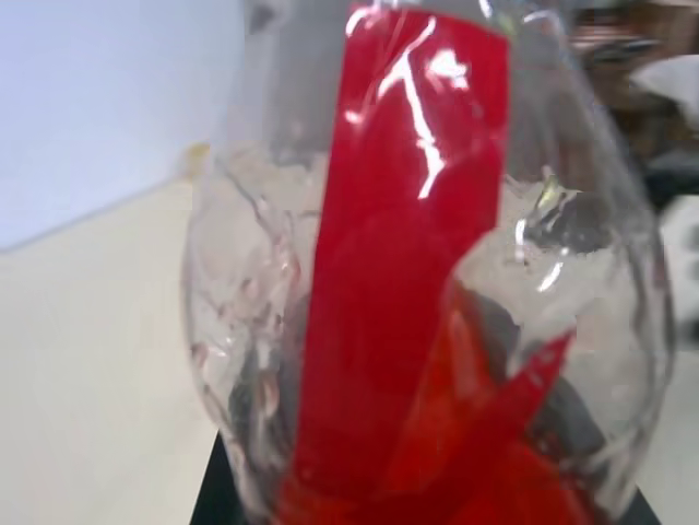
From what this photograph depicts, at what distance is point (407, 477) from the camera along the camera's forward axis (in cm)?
6.6

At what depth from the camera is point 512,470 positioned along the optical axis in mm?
67

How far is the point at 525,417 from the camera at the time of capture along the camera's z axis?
7.8 cm

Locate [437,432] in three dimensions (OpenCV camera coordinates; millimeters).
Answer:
(15, 28, 72)

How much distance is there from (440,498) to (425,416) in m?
0.015

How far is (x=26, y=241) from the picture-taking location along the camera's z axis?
523 mm

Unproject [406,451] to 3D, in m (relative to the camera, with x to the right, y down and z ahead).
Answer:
(0.009, 0.030, 0.069)

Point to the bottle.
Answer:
[436,273]

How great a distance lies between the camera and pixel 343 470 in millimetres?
67

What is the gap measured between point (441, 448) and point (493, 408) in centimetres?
1.6

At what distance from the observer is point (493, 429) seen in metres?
0.074

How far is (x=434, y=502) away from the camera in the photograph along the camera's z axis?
6.4cm

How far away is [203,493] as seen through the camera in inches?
2.48
